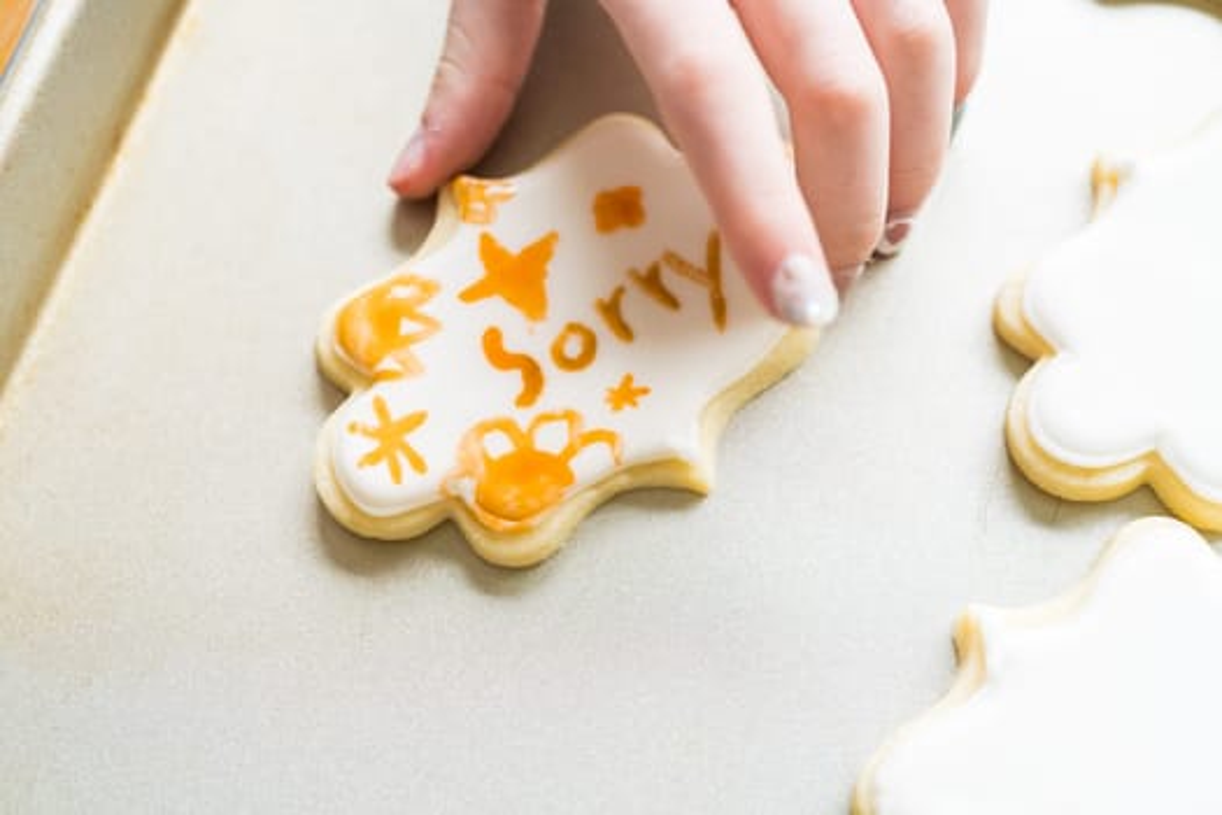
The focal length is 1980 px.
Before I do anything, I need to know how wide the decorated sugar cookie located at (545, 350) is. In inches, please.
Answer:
My estimate is 3.1 inches.
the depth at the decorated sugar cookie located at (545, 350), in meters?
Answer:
0.328 meters.
